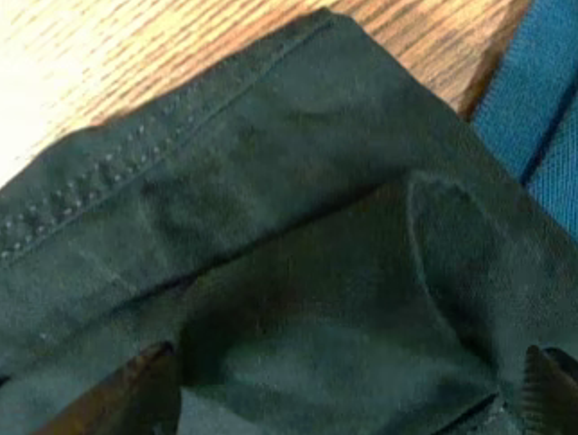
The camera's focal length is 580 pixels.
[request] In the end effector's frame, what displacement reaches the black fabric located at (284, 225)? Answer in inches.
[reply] I'd say 0.7 in to the left, 0.3 in up and 1.4 in forward.
